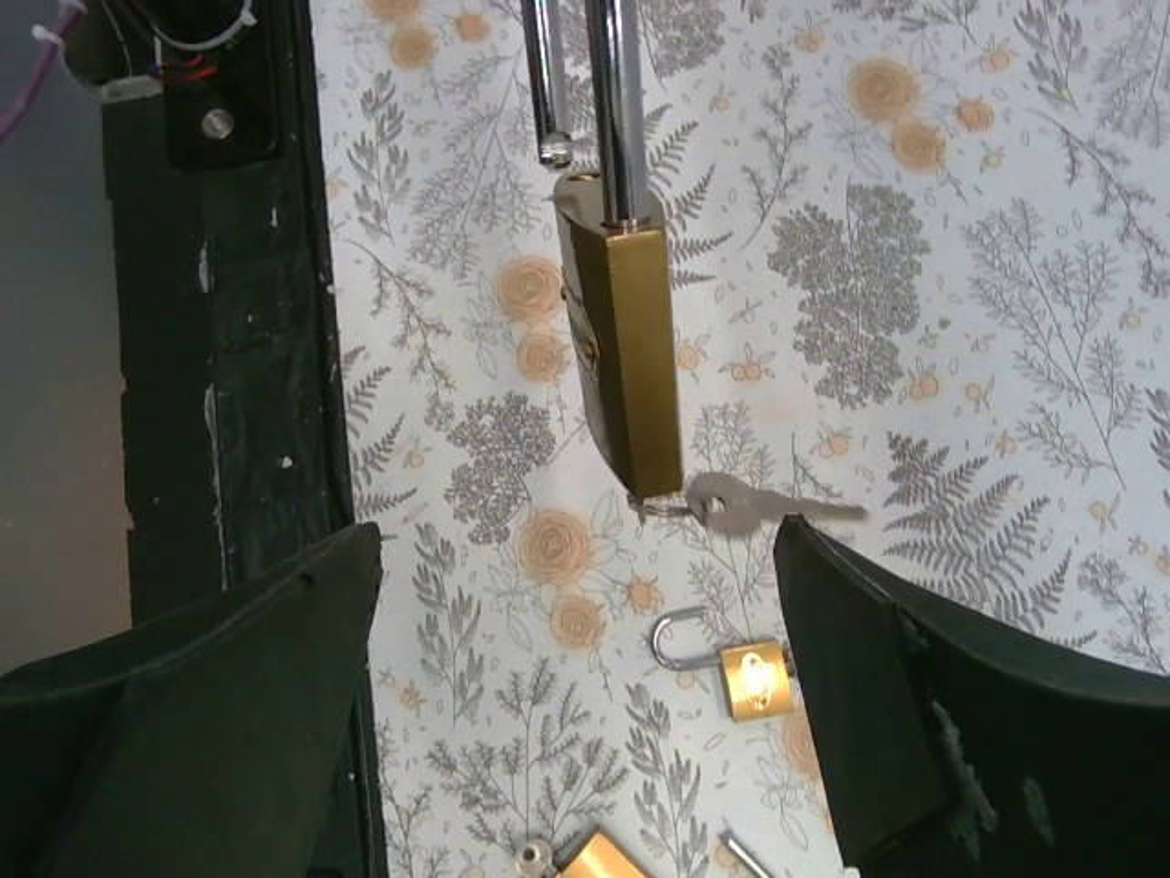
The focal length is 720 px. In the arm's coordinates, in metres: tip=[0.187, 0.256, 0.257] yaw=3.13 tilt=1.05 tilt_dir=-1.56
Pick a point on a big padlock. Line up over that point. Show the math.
Big padlock: at (611, 220)
Going straight down, the gripper lands at: (605, 563)
Offset right in the picture ≈ 0.009 m
Offset up in the picture ≈ 0.043 m
Picture right, in the arm's axes = (cos(yaw), sin(yaw)) = (cos(3.13), sin(3.13)) = (-1.000, 0.012)
Picture up, in the arm's axes = (-sin(yaw), cos(yaw)) = (-0.012, -1.000)
Move = offset right × picture right + offset up × picture up = 0.009 × (-1.000, 0.012) + 0.043 × (-0.012, -1.000) = (-0.010, -0.043) m
Target = tip + move = (0.187, 0.256) + (-0.010, -0.043) = (0.177, 0.213) m
Distance to move = √((-0.010)² + (-0.043)²) = 0.044 m
Lined up to begin with (within 0.02 m)? 0.044 ≥ 0.02, so no
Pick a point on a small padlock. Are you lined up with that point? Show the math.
Small padlock: at (757, 668)
Going straight down, the gripper lands at: (605, 563)
Offset right in the picture ≈ 0.079 m
Offset up in the picture ≈ -0.053 m
Picture right, in the arm's axes = (cos(yaw), sin(yaw)) = (cos(3.13), sin(3.13)) = (-1.000, 0.012)
Picture up, in the arm's axes = (-sin(yaw), cos(yaw)) = (-0.012, -1.000)
Move = offset right × picture right + offset up × picture up = 0.079 × (-1.000, 0.012) + (-0.053) × (-0.012, -1.000) = (-0.078, 0.054) m
Target = tip + move = (0.187, 0.256) + (-0.078, 0.054) = (0.109, 0.310) m
Distance to move = √((-0.078)² + 0.054²) = 0.095 m
Lined up (within 0.02 m)? 0.095 ≥ 0.02, so no
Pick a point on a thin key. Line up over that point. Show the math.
Thin key: at (728, 507)
Going straight down, the gripper lands at: (605, 563)
Offset right in the picture ≈ 0.067 m
Offset up in the picture ≈ 0.030 m
Picture right, in the arm's axes = (cos(yaw), sin(yaw)) = (cos(3.13), sin(3.13)) = (-1.000, 0.012)
Picture up, in the arm's axes = (-sin(yaw), cos(yaw)) = (-0.012, -1.000)
Move = offset right × picture right + offset up × picture up = 0.067 × (-1.000, 0.012) + 0.030 × (-0.012, -1.000) = (-0.067, -0.029) m
Target = tip + move = (0.187, 0.256) + (-0.067, -0.029) = (0.120, 0.227) m
Distance to move = √((-0.067)² + (-0.029)²) = 0.073 m
Lined up to begin with (within 0.02 m)? 0.073 ≥ 0.02, so no
